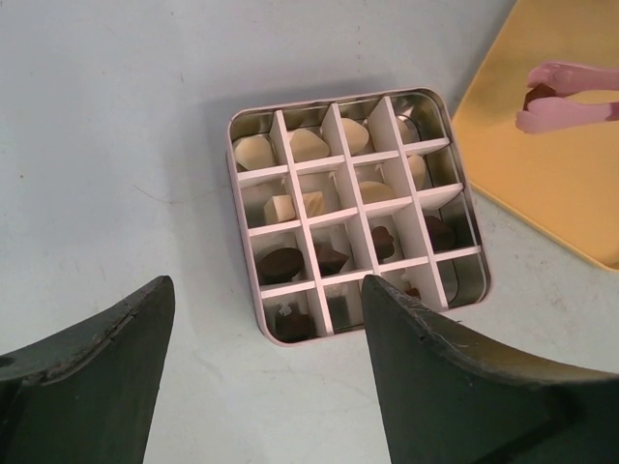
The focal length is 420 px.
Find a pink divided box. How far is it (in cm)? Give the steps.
Location: (295, 304)
Endpoints: (241, 232), (469, 187)
Size in the image = √((469 − 241)² + (232 − 187)²) = 232 px
Actual size ≈ 18.8 cm
Distance = focal length × actual size ÷ size in the image = 420 × 18.8 ÷ 232 = 34.0 cm
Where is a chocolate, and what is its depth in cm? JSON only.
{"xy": [280, 265], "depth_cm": 33.2}
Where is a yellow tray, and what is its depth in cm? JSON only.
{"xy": [582, 179], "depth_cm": 40.3}
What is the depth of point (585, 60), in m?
0.427
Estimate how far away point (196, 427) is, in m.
0.328
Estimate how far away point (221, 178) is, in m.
0.365
